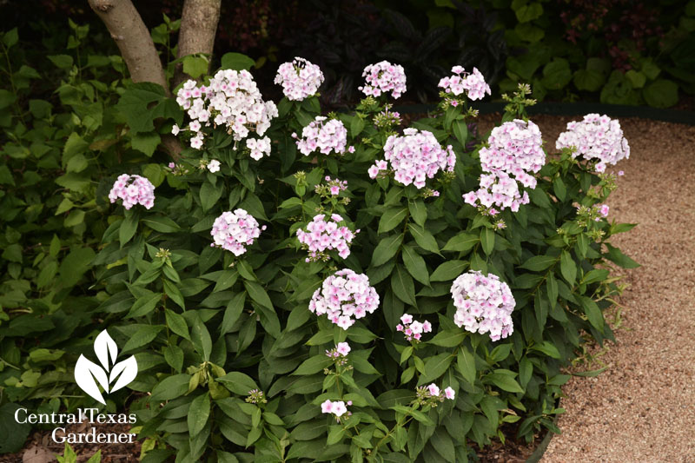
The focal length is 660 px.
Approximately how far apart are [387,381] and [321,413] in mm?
376

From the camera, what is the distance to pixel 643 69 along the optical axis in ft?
19.8

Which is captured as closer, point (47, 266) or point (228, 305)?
point (228, 305)

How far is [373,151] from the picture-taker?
8.86ft

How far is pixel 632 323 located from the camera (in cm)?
364

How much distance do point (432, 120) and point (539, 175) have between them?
1.84 feet

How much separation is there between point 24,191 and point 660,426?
3793 millimetres

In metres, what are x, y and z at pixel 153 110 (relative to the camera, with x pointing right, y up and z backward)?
(-0.93, 0.58, -3.18)

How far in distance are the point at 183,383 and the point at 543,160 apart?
5.13 ft

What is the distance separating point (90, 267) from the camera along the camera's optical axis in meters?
3.35

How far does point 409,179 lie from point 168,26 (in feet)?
7.41

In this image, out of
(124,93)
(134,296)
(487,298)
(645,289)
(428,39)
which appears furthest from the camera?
(428,39)

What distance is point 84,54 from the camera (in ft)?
18.7

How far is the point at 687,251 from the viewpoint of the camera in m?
4.16

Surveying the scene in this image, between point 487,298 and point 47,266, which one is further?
point 47,266

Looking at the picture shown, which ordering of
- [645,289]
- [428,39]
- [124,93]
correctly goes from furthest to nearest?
[428,39] > [645,289] > [124,93]

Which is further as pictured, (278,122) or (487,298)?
(278,122)

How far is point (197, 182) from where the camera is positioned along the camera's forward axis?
2.73m

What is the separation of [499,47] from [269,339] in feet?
14.0

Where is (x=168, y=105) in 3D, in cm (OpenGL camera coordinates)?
(-86, 61, -321)

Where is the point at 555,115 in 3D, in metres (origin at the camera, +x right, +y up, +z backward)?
(1.91, 1.06, -6.12)

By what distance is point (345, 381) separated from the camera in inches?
87.0

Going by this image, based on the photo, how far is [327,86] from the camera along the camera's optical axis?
574 cm
